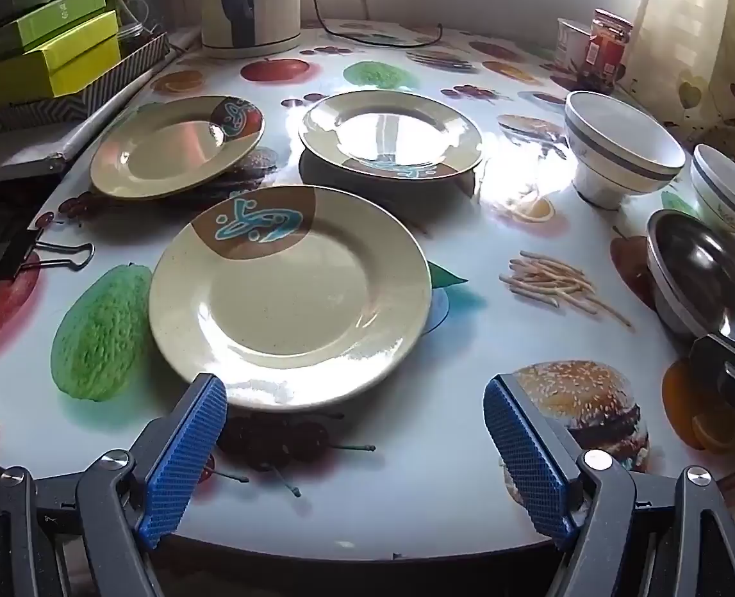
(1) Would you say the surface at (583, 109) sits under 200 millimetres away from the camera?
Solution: no
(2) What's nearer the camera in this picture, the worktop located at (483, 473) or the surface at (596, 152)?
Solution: the worktop located at (483, 473)
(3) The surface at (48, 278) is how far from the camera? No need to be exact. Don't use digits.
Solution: one hundred ninety-eight millimetres
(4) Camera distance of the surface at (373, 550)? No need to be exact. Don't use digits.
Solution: one hundred thirty-five millimetres
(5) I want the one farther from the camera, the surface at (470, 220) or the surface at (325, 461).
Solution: the surface at (470, 220)
